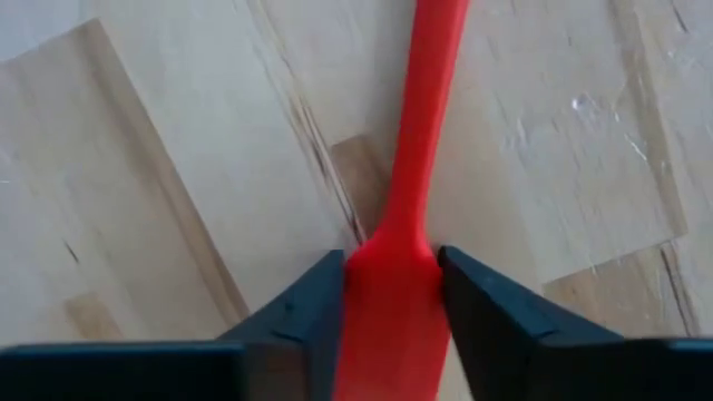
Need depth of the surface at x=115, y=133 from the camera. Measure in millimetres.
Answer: I'd estimate 58 mm.
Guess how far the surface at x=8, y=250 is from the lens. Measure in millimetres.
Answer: Maybe 66 mm.
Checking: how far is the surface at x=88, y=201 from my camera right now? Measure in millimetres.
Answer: Around 61 mm.
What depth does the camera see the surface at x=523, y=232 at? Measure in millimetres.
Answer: It's roughly 67 mm from the lens.
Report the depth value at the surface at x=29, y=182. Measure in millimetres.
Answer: Roughly 60 mm from the viewpoint.
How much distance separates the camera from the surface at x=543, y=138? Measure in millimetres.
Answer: Maybe 61 mm.
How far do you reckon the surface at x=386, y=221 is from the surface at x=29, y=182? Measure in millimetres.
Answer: Somewhere around 61 mm.
